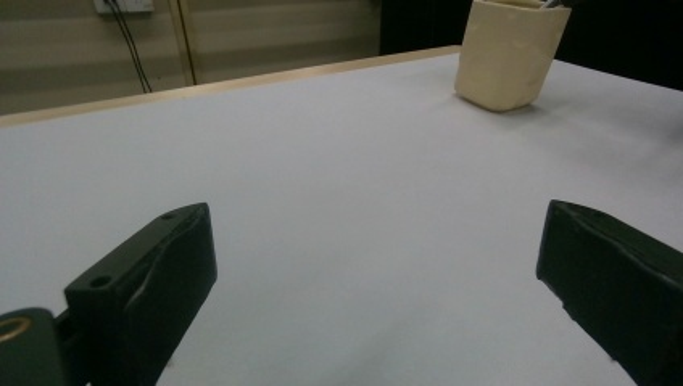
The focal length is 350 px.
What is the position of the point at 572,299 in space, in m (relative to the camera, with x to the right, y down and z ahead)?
(0.055, 0.025, 0.082)

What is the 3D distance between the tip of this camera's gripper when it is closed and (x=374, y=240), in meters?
0.113

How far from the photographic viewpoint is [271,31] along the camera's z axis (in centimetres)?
148.6

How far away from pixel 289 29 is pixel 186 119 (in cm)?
134.3

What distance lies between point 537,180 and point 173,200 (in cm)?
28.6

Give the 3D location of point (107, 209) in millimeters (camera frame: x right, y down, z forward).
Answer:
(-159, 11, 235)

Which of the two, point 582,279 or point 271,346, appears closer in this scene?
point 582,279

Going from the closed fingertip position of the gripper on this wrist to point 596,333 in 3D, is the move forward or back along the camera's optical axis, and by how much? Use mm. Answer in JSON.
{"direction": "back", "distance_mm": 38}

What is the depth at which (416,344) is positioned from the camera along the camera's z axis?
16.7 centimetres

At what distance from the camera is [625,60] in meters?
0.853

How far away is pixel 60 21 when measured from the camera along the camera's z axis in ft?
3.506

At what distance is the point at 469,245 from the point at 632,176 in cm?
19.6

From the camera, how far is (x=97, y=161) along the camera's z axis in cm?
28.2

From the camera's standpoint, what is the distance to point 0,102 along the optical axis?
107.6cm

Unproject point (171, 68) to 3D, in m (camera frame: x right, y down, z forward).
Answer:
(-0.654, -0.480, 1.332)

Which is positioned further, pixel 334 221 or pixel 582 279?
pixel 334 221

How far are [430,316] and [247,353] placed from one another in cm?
9.2

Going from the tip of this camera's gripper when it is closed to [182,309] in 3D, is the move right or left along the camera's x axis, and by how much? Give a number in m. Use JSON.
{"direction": "left", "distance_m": 0.044}

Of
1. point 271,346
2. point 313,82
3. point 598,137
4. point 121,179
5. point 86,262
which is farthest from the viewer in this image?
point 313,82

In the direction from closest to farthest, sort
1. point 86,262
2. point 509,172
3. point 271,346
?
point 271,346 → point 86,262 → point 509,172

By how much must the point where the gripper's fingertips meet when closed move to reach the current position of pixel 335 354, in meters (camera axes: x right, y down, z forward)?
(-0.012, 0.067, 0.048)

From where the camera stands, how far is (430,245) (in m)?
0.222

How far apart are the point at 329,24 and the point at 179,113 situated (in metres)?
1.452

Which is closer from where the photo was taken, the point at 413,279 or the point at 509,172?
the point at 413,279

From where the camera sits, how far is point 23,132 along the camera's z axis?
0.314 metres

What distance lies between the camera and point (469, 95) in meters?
0.414

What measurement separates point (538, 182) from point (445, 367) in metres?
0.194
